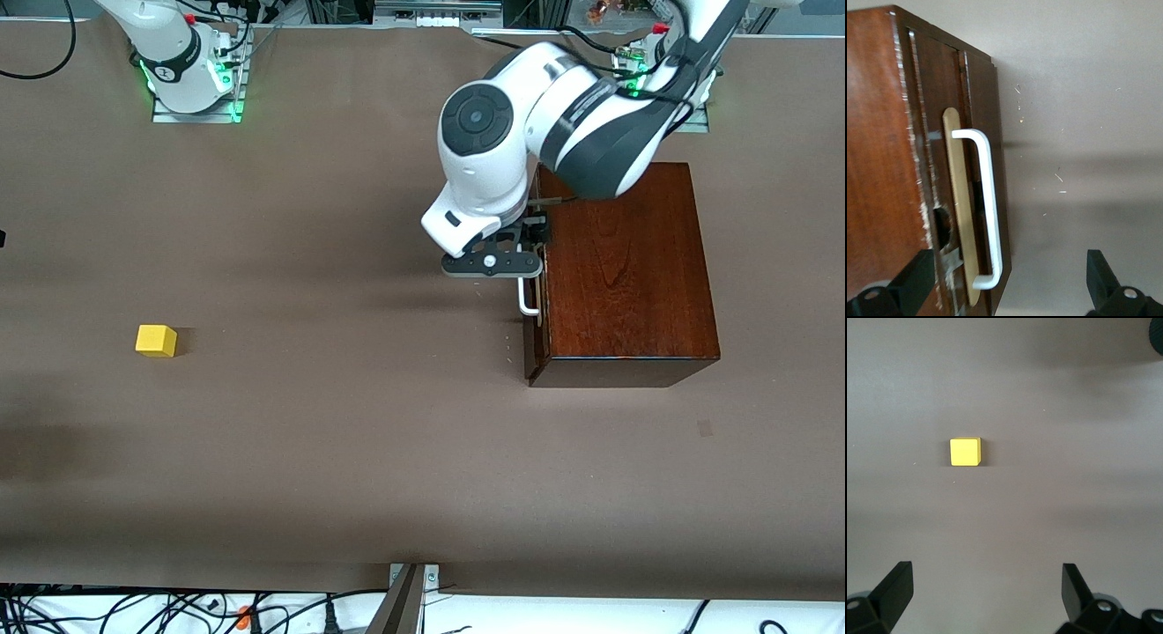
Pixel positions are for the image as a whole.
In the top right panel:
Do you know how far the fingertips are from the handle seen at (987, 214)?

Approx. 0.086 metres

